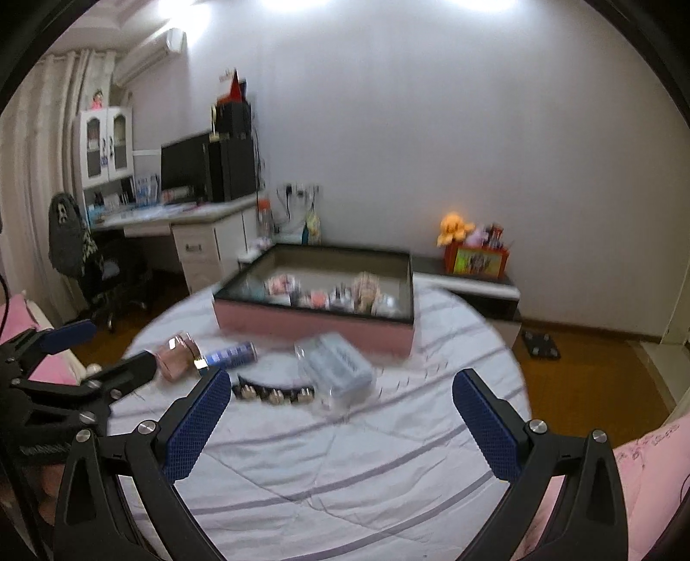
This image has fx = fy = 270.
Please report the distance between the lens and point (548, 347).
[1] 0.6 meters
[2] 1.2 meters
2
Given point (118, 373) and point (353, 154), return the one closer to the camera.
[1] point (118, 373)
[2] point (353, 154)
1
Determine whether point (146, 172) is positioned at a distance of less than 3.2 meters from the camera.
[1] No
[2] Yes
2
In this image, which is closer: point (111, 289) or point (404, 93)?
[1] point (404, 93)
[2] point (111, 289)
1
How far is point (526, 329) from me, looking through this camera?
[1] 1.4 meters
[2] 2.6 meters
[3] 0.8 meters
1
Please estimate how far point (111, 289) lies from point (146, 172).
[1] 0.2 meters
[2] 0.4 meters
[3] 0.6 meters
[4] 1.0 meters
4
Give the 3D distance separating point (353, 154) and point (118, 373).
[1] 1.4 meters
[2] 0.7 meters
1
